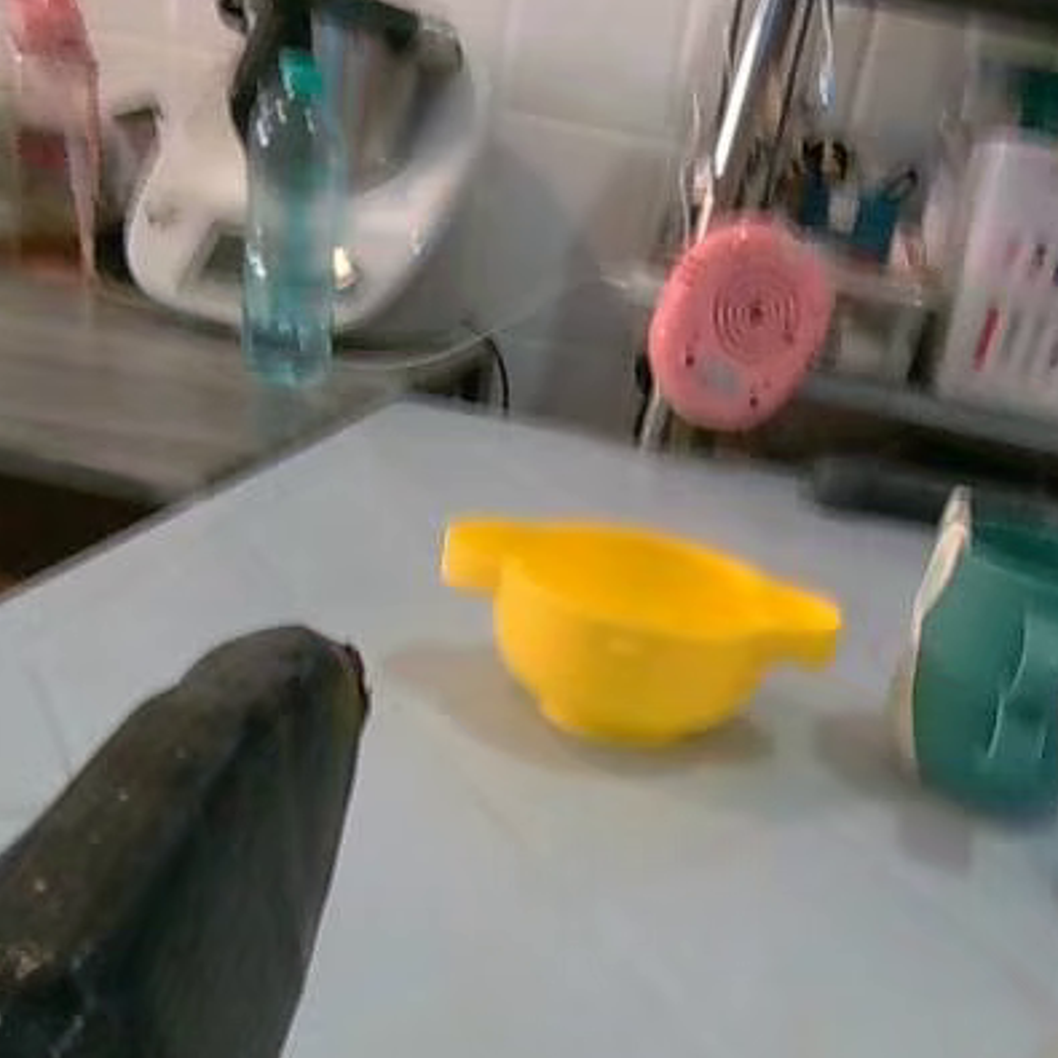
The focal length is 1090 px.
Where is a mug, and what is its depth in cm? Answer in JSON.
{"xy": [1027, 652], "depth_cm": 34.0}
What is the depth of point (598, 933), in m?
0.282
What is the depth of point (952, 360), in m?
0.829
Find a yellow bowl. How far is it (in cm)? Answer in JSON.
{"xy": [636, 625], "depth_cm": 34.1}
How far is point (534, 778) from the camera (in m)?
0.352
